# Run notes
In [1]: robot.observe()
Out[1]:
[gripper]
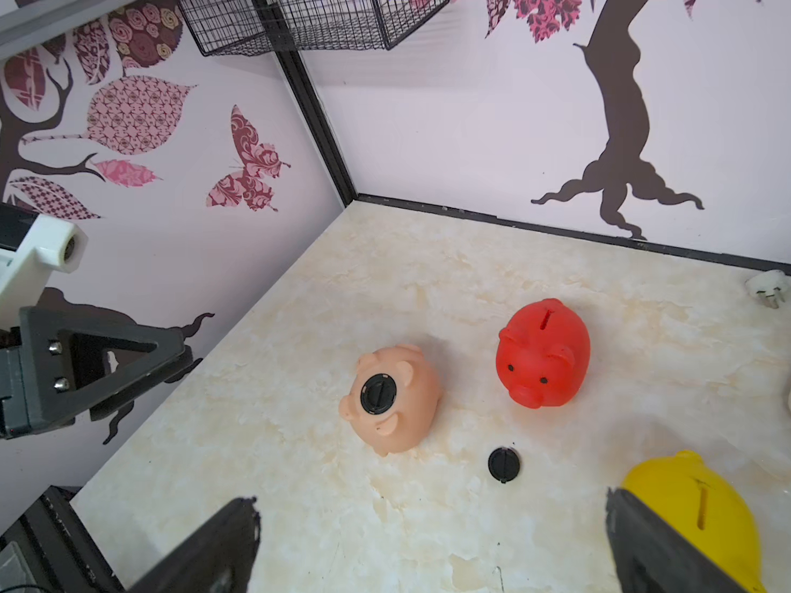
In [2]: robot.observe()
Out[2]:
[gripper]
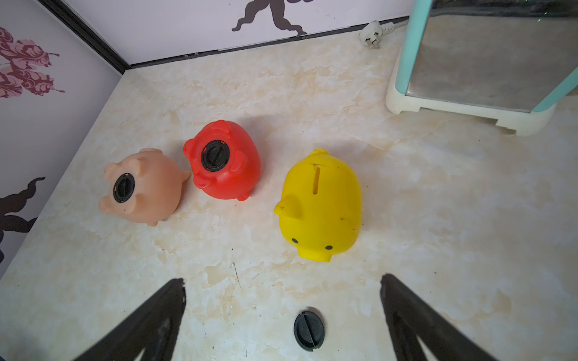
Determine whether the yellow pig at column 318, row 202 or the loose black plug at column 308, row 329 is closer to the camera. the yellow pig
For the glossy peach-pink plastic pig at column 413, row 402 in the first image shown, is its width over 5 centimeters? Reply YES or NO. YES
